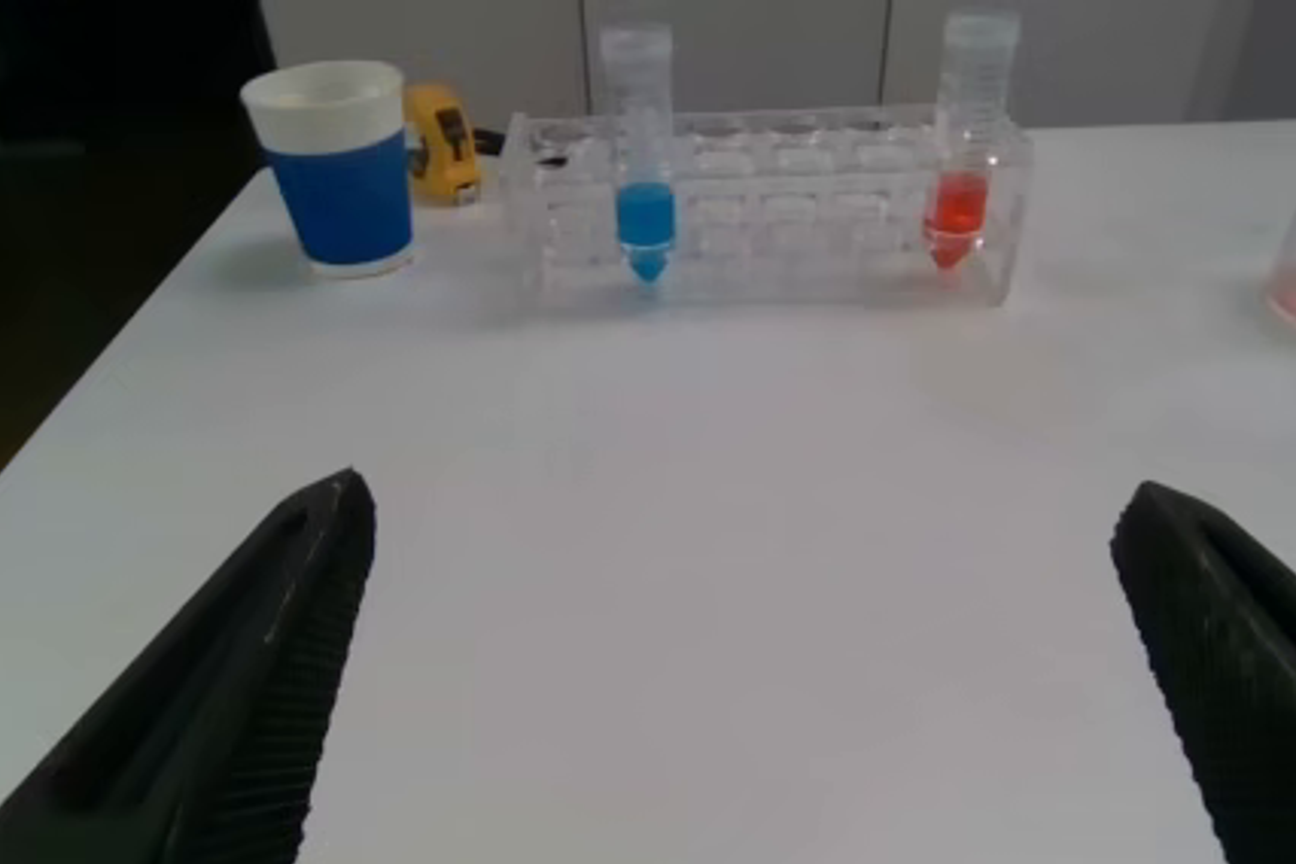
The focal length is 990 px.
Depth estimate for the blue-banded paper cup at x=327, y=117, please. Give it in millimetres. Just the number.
461
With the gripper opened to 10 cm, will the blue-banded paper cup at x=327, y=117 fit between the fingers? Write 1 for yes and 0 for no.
1
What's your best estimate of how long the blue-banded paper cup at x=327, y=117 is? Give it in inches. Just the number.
4.2
